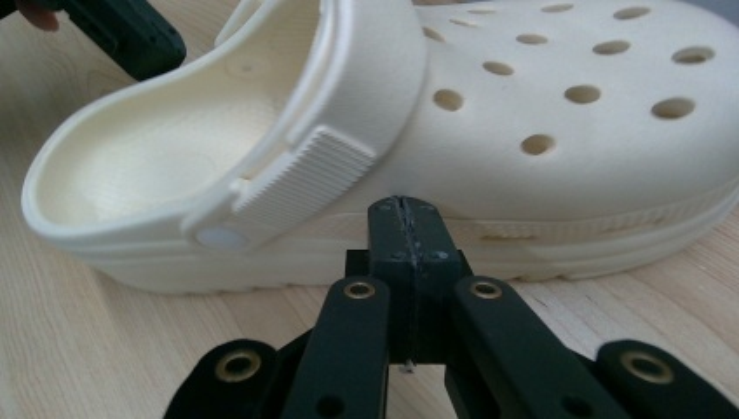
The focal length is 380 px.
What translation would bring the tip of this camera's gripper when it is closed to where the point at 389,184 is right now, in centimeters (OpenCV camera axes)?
(-0.3, -1.3, -1.3)

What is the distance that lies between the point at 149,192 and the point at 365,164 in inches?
3.86

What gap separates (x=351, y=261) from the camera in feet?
0.295

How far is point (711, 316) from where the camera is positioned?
0.130 meters

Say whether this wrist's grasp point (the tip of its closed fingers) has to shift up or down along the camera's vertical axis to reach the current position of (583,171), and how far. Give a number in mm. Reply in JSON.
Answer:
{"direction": "up", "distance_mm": 18}

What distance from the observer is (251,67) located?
15.7 cm

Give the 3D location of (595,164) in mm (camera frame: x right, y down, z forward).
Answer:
(67, -13, 112)

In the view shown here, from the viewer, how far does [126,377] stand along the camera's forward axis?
156 mm

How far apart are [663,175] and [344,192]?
0.316ft

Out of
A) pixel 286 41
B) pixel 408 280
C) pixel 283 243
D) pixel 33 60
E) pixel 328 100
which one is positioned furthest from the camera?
pixel 33 60

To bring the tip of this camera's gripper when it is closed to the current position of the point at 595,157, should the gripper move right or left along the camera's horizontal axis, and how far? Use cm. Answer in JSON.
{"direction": "right", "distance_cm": 5.9}

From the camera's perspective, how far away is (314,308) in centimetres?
15.5

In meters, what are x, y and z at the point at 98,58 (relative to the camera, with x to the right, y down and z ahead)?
(-0.194, -0.108, 0.270)

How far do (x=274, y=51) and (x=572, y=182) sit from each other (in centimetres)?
12.2

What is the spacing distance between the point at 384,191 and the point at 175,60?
0.119m

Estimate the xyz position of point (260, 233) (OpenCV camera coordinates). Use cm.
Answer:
(-3.6, 0.8, 12.5)

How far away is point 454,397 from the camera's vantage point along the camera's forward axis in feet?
0.244

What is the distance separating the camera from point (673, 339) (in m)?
0.129

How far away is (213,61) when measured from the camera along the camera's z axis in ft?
0.503

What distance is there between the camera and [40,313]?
6.98 inches

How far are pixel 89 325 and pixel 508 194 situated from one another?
186 mm

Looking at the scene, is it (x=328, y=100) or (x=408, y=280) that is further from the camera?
(x=328, y=100)

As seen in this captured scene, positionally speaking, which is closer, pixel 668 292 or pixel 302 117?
pixel 302 117

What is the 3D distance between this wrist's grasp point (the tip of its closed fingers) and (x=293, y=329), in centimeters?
7.0

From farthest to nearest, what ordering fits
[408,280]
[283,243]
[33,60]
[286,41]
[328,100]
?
[33,60] > [286,41] > [283,243] > [328,100] > [408,280]

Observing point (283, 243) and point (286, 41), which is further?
point (286, 41)

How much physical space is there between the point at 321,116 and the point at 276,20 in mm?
71
